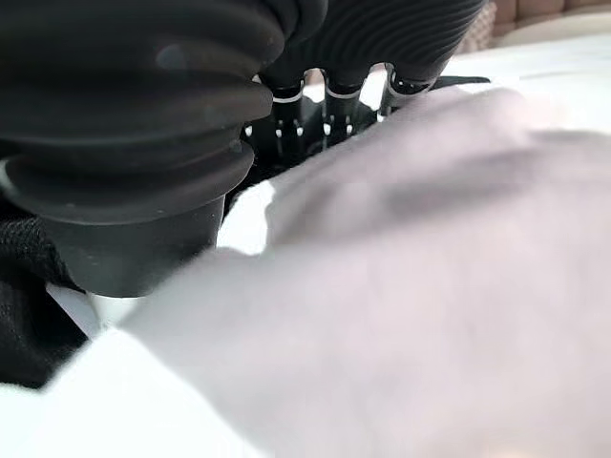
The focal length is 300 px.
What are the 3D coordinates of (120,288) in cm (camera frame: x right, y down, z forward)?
(-4.6, 1.2, 8.0)

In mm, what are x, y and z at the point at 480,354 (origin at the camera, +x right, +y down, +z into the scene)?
(52, 31, 85)

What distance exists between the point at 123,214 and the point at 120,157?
0.014 metres

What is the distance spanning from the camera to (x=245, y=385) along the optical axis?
77mm

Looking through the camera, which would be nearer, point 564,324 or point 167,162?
point 167,162

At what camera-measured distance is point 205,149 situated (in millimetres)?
80

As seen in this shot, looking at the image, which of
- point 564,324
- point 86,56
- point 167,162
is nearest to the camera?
point 86,56

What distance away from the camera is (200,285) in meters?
0.079

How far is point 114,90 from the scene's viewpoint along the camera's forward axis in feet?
0.178

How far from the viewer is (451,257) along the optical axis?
110 mm

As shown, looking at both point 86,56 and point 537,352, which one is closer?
point 86,56

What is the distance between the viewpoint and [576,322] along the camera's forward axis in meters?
0.105

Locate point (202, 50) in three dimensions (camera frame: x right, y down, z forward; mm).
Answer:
(-16, -33, 53)

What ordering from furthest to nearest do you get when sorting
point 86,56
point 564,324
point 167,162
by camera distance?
point 564,324, point 167,162, point 86,56

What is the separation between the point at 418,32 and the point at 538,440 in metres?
0.116

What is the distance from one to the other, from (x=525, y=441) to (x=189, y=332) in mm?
98

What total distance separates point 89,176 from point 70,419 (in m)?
0.054

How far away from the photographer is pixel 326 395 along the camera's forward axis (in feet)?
0.244

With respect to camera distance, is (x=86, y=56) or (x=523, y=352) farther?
(x=523, y=352)

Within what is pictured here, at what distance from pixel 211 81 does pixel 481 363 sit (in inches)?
3.93

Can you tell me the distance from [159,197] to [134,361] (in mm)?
40

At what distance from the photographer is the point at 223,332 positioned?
0.076 metres

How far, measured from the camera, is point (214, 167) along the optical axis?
8.4 centimetres
